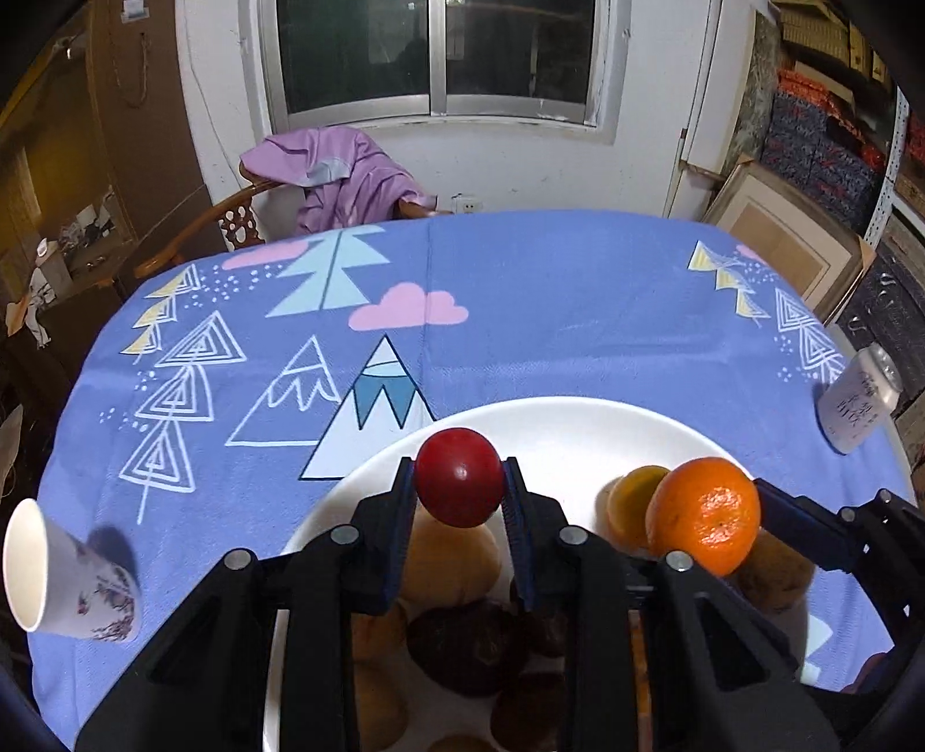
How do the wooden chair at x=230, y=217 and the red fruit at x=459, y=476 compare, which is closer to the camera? The red fruit
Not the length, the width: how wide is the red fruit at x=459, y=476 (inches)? 1.1 inches
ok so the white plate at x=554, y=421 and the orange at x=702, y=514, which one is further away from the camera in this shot The white plate
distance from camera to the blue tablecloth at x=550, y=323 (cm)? 25.0 centimeters
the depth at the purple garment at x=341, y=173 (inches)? 26.5 inches
